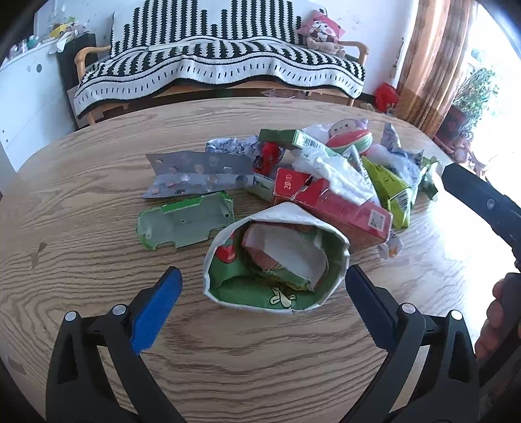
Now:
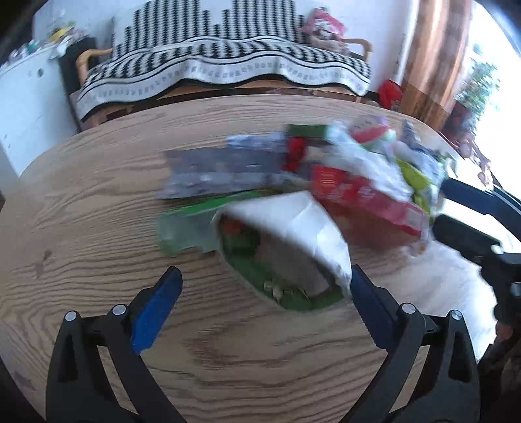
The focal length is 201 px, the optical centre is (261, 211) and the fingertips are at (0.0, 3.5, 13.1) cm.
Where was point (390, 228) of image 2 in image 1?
[353, 230]
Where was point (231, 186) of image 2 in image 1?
[207, 187]
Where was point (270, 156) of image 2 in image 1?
[245, 159]
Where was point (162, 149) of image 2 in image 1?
[151, 150]
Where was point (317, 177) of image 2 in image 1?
[282, 180]
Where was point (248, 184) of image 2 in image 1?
[223, 185]
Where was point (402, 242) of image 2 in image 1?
[369, 244]
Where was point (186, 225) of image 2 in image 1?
[163, 222]
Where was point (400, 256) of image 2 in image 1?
[371, 258]
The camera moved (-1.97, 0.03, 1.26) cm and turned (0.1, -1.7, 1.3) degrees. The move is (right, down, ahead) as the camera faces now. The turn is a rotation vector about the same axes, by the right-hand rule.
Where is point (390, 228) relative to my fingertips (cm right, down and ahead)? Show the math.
In image 1: (353, 230)
Lens distortion: too large to triangulate
Estimated depth ≈ 11.7 cm
Right of the camera ≈ 8.9 cm
Down from the camera ≈ 1.2 cm
Offset = (right, down, depth) - fingertips = (8.9, 1.2, 11.7) - (0.0, 3.5, 13.1) = (8.9, -2.3, -1.4) cm
Between the fingers? no
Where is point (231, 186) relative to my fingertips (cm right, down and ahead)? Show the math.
In image 1: (207, 187)
Lens distortion: too large to triangulate
Estimated depth ≈ 17.6 cm
Right of the camera = (x - centre x) × depth / focal length = (231 - 261) × 17.6 / 201 = -2.6 cm
Down from the camera = (y - centre y) × depth / focal length = (186 - 211) × 17.6 / 201 = -2.2 cm
Offset = (right, down, depth) - fingertips = (-2.6, -2.2, 17.6) - (0.0, 3.5, 13.1) = (-2.6, -5.7, 4.5) cm
Between the fingers? no
